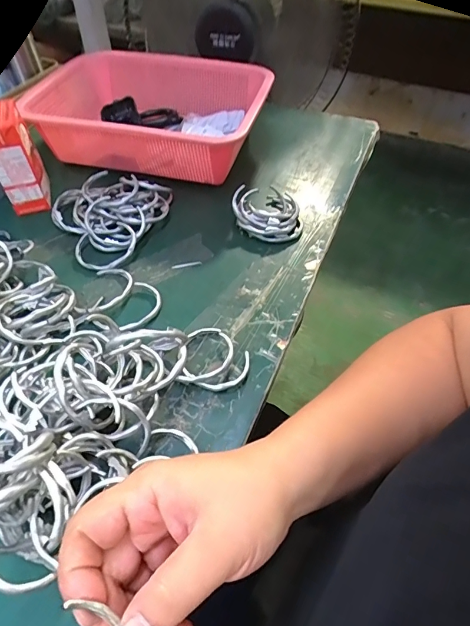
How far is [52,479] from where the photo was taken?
0.797 feet

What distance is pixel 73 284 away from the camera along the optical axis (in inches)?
16.54

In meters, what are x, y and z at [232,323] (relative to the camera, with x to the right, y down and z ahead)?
(-0.003, 0.010, 0.389)

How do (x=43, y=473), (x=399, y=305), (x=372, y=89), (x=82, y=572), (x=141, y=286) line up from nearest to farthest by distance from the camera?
1. (x=82, y=572)
2. (x=43, y=473)
3. (x=141, y=286)
4. (x=399, y=305)
5. (x=372, y=89)

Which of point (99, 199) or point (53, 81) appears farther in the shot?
point (53, 81)

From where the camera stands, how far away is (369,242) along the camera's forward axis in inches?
55.83

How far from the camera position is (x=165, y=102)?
2.046 feet

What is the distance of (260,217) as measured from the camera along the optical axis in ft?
1.497

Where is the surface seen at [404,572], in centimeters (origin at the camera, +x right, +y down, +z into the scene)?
(7.1, 10.9, 17.2)

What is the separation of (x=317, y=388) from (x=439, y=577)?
98.0 cm

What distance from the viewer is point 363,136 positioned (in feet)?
1.917

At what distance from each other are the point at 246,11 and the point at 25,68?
34.1cm

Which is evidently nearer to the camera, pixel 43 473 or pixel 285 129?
pixel 43 473

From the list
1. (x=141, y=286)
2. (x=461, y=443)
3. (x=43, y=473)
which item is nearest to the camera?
(x=461, y=443)

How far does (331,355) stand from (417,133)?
1.167 m

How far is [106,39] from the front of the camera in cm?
60.4

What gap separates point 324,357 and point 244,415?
2.952ft

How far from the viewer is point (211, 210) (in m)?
0.499

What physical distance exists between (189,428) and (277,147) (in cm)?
41.8

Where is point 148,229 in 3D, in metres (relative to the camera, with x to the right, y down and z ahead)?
(-0.100, -0.096, 0.469)

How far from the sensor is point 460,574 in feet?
0.512

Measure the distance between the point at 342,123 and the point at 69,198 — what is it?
41.0 centimetres

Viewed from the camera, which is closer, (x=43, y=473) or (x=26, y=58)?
(x=43, y=473)
